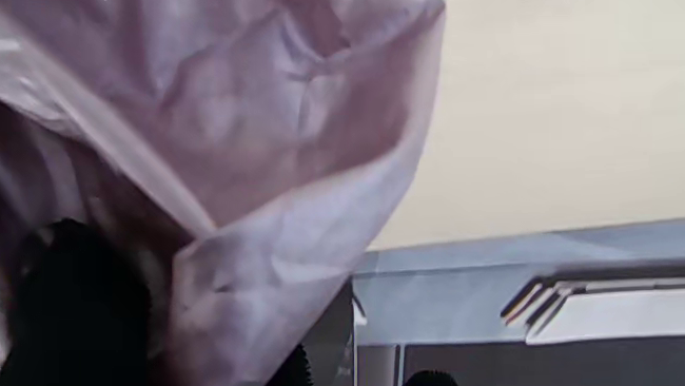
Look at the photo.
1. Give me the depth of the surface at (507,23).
~20.0 centimeters
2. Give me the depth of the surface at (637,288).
~40.8 centimeters
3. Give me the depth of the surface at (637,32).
~20.9 centimeters
